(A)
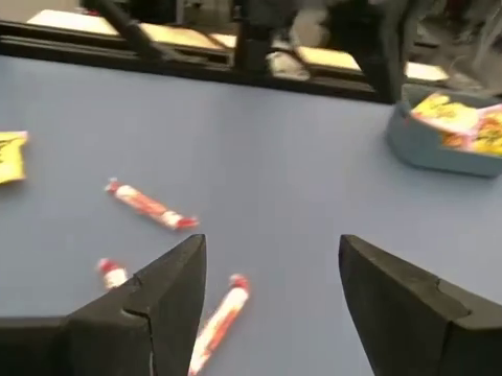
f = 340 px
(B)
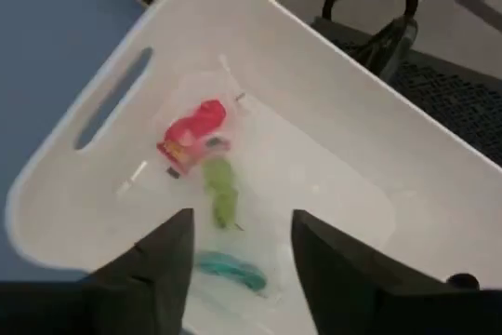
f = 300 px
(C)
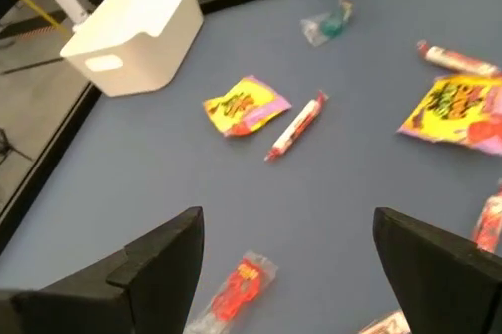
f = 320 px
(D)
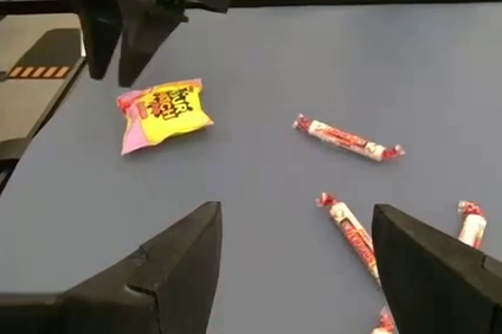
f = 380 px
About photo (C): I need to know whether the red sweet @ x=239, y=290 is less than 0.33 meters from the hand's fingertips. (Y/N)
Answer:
Y
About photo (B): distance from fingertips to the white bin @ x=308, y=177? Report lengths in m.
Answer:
0.110
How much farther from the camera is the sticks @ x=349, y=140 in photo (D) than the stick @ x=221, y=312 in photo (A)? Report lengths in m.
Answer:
0.072
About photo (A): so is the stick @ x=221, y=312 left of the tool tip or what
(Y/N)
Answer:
Y
